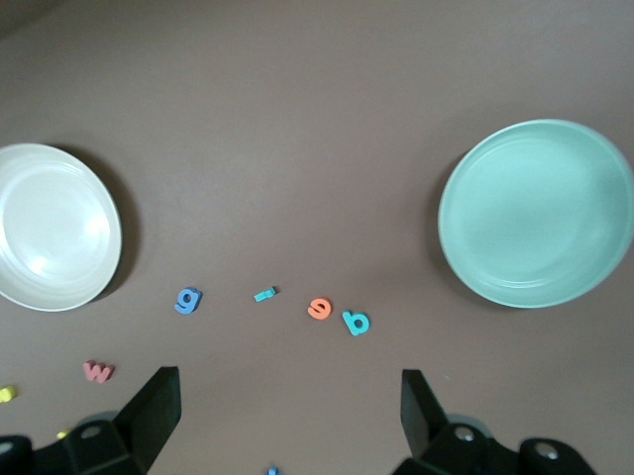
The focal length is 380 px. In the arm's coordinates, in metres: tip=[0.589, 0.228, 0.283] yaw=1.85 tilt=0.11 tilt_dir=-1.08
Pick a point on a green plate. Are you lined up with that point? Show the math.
Green plate: pixel (536, 215)
Where the gripper would land: (333, 255)
Gap right in the picture ~ 0.225 m
Gap up in the picture ~ 0.048 m
Picture right, in the arm's axes = (cos(yaw), sin(yaw)) = (cos(1.85), sin(1.85)) = (-0.276, 0.961)
Picture up, in the arm's axes = (-sin(yaw), cos(yaw)) = (-0.961, -0.276)
Move = gap right * picture right + gap up * picture up = 0.225 * (-0.276, 0.961) + 0.048 * (-0.961, -0.276) = (-0.108, 0.203) m
Goal = tip + move = (0.589, 0.228) + (-0.108, 0.203) = (0.481, 0.431) m
Length of the move = sqrt((-0.108)**2 + 0.203**2) = 0.230 m
Lined up (within 0.02 m)? 0.230 >= 0.02, so no
